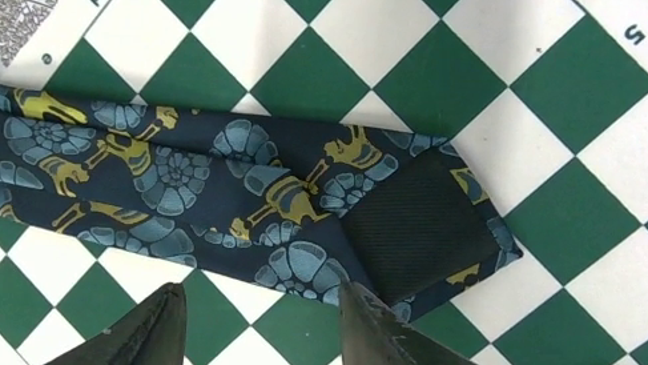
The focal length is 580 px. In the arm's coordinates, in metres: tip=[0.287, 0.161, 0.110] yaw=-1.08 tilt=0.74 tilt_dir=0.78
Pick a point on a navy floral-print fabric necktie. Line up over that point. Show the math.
Navy floral-print fabric necktie: pixel (298, 205)
Spot straight below the gripper: (319, 233)
Error right in the image ≈ -0.009 m
Error up in the image ≈ 0.011 m
Image right, in the arm's axes = (cos(yaw), sin(yaw)) = (cos(-1.08), sin(-1.08)) = (0.471, -0.882)
Image up, in the arm's axes = (-sin(yaw), cos(yaw)) = (0.882, 0.471)
Move = error right × image right + error up × image up = -0.009 × (0.471, -0.882) + 0.011 × (0.882, 0.471) = (0.005, 0.013) m
Goal = tip + move = (0.287, 0.161) + (0.005, 0.013) = (0.292, 0.174) m
Length of the move = √(0.005² + 0.013²) = 0.014 m
Lined up before the move (within 0.02 m)? 0.014 < 0.02, so yes
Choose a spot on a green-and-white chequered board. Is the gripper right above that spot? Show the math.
Green-and-white chequered board: pixel (443, 17)
Spot straight below the gripper: (319, 233)
Error right in the image ≈ 0.046 m
Error up in the image ≈ 0.084 m
Image right, in the arm's axes = (cos(yaw), sin(yaw)) = (cos(-1.08), sin(-1.08)) = (0.471, -0.882)
Image up, in the arm's axes = (-sin(yaw), cos(yaw)) = (0.882, 0.471)
Move = error right × image right + error up × image up = 0.046 × (0.471, -0.882) + 0.084 × (0.882, 0.471) = (0.096, -0.001) m
Goal = tip + move = (0.287, 0.161) + (0.096, -0.001) = (0.383, 0.160) m
Length of the move = √(0.096² + (-0.001)²) = 0.096 m
Lined up (within 0.02 m)? 0.096 ≥ 0.02, so no
